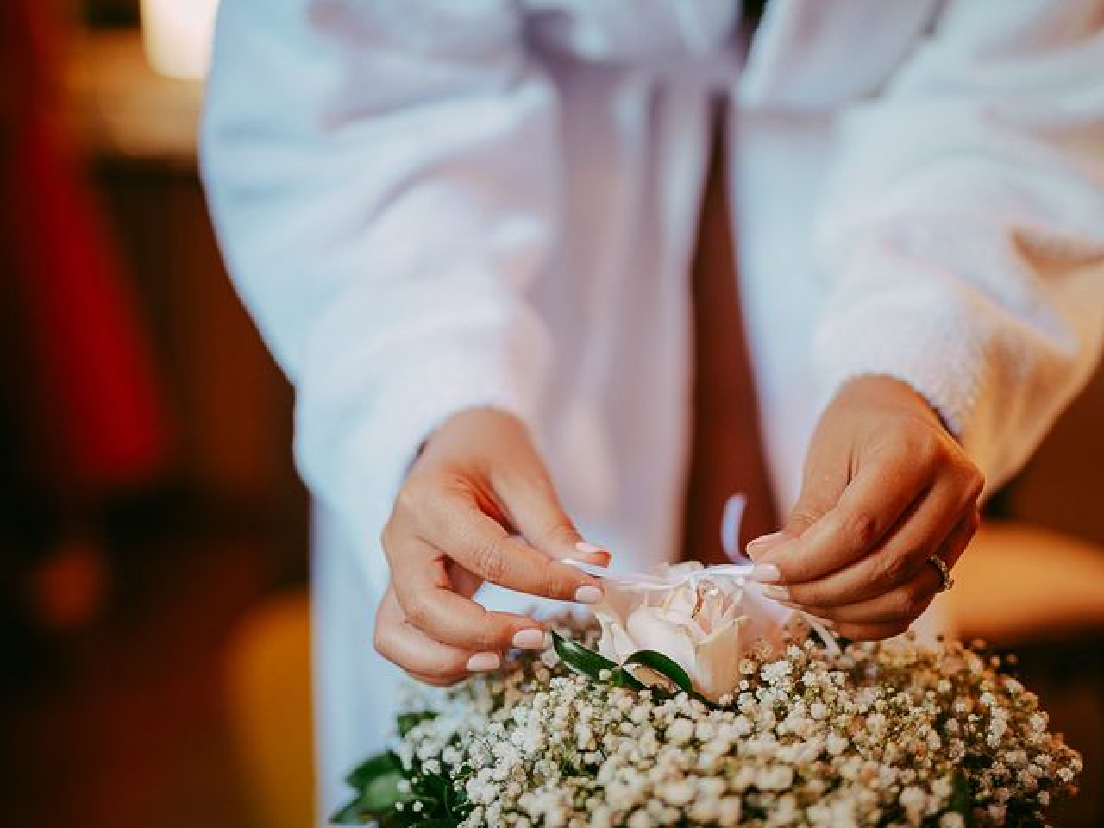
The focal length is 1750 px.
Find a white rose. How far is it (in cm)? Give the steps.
Location: (690, 623)
Edge pixels: (597, 618), (782, 628)
Apparent size = √((782 − 597)² + (628 − 618)²) = 185 px
Physical size ≈ 6.6 cm
Depth = focal length × physical size / apparent size = 1750 × 6.6 / 185 = 62.4 cm
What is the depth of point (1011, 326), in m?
0.76
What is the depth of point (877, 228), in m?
0.81
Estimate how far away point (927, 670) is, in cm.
65.6
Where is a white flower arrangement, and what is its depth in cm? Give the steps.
Location: (718, 728)
Edge pixels: (351, 775), (1060, 739)
Apparent size = √((1060 − 351)² + (775 − 739)²) = 710 px
Physical size ≈ 24.9 cm
Depth = focal length × physical size / apparent size = 1750 × 24.9 / 710 = 61.4 cm
